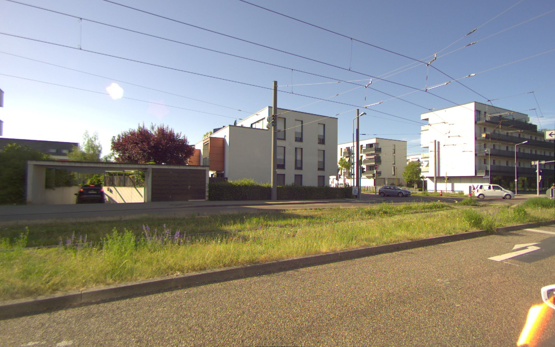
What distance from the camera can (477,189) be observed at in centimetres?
3248

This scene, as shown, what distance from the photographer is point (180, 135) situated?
29.4 meters

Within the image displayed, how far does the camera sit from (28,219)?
965cm

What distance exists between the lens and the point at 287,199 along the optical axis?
22.5 m

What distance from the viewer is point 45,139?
60.5 metres

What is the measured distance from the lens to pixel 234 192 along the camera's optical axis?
22958 mm

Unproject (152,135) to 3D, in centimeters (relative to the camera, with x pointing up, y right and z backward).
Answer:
(368, -1222, -2734)

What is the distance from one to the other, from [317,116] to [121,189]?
21.6 metres

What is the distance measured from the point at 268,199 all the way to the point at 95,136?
45831 millimetres

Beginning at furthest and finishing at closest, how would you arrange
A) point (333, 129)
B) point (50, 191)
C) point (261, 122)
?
point (333, 129) > point (261, 122) > point (50, 191)

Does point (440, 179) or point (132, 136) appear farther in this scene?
point (440, 179)

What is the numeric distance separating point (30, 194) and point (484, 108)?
67.7 meters

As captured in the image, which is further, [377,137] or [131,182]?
[377,137]

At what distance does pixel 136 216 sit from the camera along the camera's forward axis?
11306 mm

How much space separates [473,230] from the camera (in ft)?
26.1

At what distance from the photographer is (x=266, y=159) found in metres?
29.0

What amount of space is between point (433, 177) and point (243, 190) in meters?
49.6

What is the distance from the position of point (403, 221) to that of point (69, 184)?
30510 mm

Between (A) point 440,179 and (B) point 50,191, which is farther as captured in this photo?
(A) point 440,179

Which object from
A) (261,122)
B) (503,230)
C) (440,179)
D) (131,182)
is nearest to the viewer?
(503,230)

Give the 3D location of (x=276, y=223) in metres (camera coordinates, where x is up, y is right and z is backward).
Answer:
(-1.61, -0.10, -10.08)

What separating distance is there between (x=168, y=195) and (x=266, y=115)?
10.0m

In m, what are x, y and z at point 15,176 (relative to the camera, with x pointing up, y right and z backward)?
(-0.04, -16.07, -17.29)
